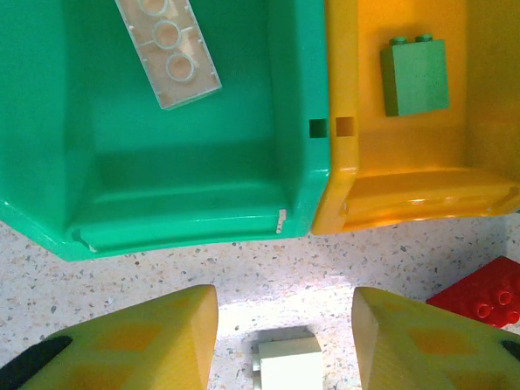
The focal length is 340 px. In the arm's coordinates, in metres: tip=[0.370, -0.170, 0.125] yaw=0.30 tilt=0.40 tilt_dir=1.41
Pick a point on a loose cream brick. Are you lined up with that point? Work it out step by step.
Loose cream brick: pixel (287, 361)
Spot straight below the gripper: (256, 230)
Error right in the image ≈ 0.020 m
Error up in the image ≈ -0.089 m
Image right, in the arm's axes = (cos(yaw), sin(yaw)) = (cos(0.30), sin(0.30)) = (0.955, 0.296)
Image up, in the arm's axes = (-sin(yaw), cos(yaw)) = (-0.296, 0.955)
Move = error right * image right + error up * image up = 0.020 * (0.955, 0.296) + (-0.089) * (-0.296, 0.955) = (0.045, -0.079) m
Target = tip + move = (0.370, -0.170) + (0.045, -0.079) = (0.415, -0.249) m
Distance to move = sqrt(0.045^2 + (-0.079)^2) = 0.091 m
Lined up (within 0.02 m)? 0.091 >= 0.02, so no
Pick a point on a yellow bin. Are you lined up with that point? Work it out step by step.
Yellow bin: pixel (489, 58)
Spot straight below the gripper: (256, 230)
Error right in the image ≈ 0.132 m
Error up in the image ≈ 0.090 m
Image right, in the arm's axes = (cos(yaw), sin(yaw)) = (cos(0.30), sin(0.30)) = (0.955, 0.296)
Image up, in the arm's axes = (-sin(yaw), cos(yaw)) = (-0.296, 0.955)
Move = error right * image right + error up * image up = 0.132 * (0.955, 0.296) + 0.090 * (-0.296, 0.955) = (0.099, 0.125) m
Target = tip + move = (0.370, -0.170) + (0.099, 0.125) = (0.469, -0.045) m
Distance to move = sqrt(0.099^2 + 0.125^2) = 0.159 m
Lined up (within 0.02 m)? 0.159 >= 0.02, so no
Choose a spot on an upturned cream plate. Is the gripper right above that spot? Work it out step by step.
Upturned cream plate: pixel (163, 36)
Spot straight below the gripper: (256, 230)
Error right in the image ≈ -0.043 m
Error up in the image ≈ 0.094 m
Image right, in the arm's axes = (cos(yaw), sin(yaw)) = (cos(0.30), sin(0.30)) = (0.955, 0.296)
Image up, in the arm's axes = (-sin(yaw), cos(yaw)) = (-0.296, 0.955)
Move = error right * image right + error up * image up = -0.043 * (0.955, 0.296) + 0.094 * (-0.296, 0.955) = (-0.069, 0.077) m
Target = tip + move = (0.370, -0.170) + (-0.069, 0.077) = (0.301, -0.093) m
Distance to move = sqrt((-0.069)^2 + 0.077^2) = 0.103 m
Lined up (within 0.02 m)? 0.103 >= 0.02, so no
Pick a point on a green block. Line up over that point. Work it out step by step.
Green block: pixel (413, 75)
Spot straight below the gripper: (256, 230)
Error right in the image ≈ 0.087 m
Error up in the image ≈ 0.080 m
Image right, in the arm's axes = (cos(yaw), sin(yaw)) = (cos(0.30), sin(0.30)) = (0.955, 0.296)
Image up, in the arm's axes = (-sin(yaw), cos(yaw)) = (-0.296, 0.955)
Move = error right * image right + error up * image up = 0.087 * (0.955, 0.296) + 0.080 * (-0.296, 0.955) = (0.059, 0.102) m
Target = tip + move = (0.370, -0.170) + (0.059, 0.102) = (0.429, -0.068) m
Distance to move = sqrt(0.059^2 + 0.102^2) = 0.118 m
Lined up before the move (within 0.02 m)? 0.118 >= 0.02, so no
